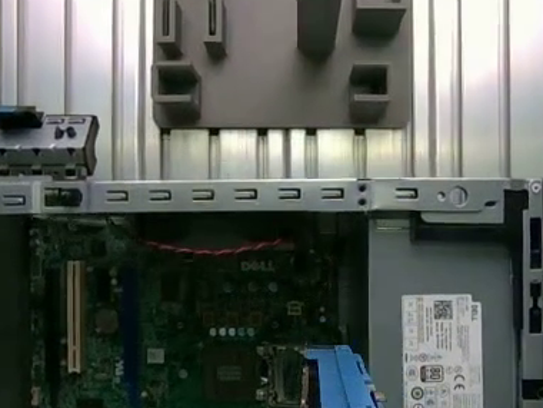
Input: What's the distance from my viewpoint to the grey power-supply box @ (445, 341)? Round it.
Output: Maybe 0.29 m.
Input: Measure the motherboard @ (179, 341) to the grey power-supply box @ (445, 341), straight line. Round it.
Output: Around 0.22 m.
Input: So how far away from us is the motherboard @ (179, 341) in this picture? Round it.
Output: The motherboard @ (179, 341) sits about 0.44 m away.
Input: what is distance of the point at (172, 304) to the camera
Round it.
Output: Maybe 0.44 m.
Input: How much distance separates the camera from the point at (27, 402)? Round it.
Output: It's 0.44 m away.
Input: Work out which of the point at (109, 153) and the point at (472, 288) is closer to the camera.
Output: The point at (472, 288) is closer to the camera.
Input: How far from the camera would you say the point at (475, 400) is? Round it.
Output: It's 0.29 m away.
Input: What's the z-distance of the point at (147, 119) from the camera? Round it.
Output: About 0.47 m.
